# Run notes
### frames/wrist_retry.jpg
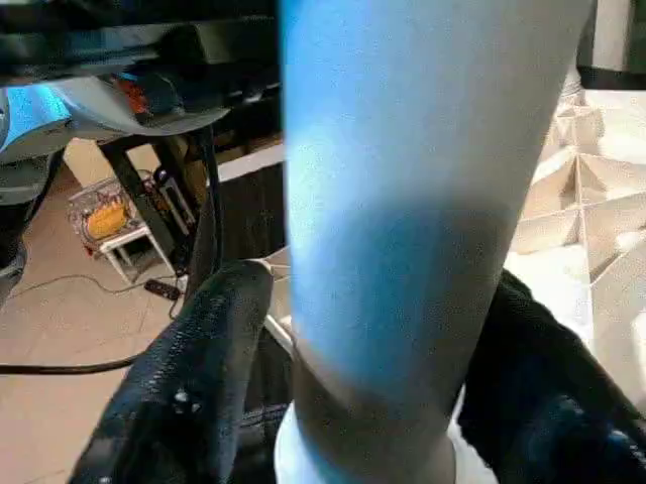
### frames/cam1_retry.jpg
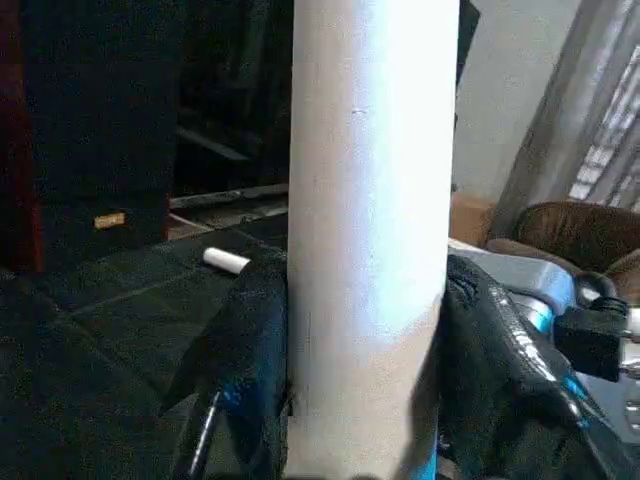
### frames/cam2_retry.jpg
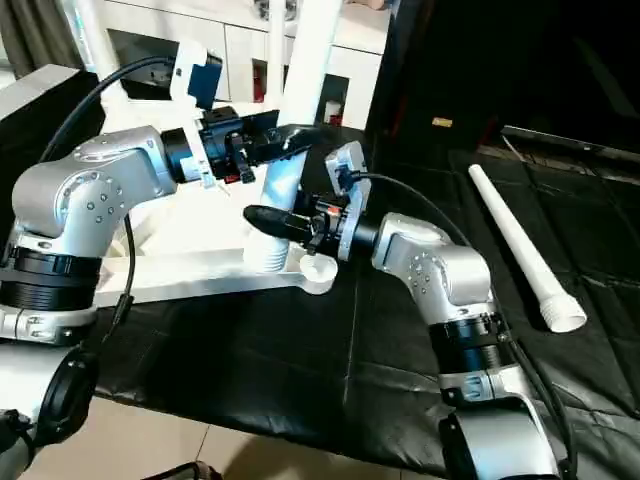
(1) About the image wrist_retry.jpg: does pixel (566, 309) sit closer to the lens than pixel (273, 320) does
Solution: yes
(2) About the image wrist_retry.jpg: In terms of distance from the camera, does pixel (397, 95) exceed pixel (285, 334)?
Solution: no
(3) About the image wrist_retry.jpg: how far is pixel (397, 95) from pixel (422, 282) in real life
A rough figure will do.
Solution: I get 0.03 m.
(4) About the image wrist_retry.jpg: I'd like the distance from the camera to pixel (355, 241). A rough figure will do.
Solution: 0.06 m.
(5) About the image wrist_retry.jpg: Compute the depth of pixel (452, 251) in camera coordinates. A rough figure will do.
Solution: Looks like 0.06 m.
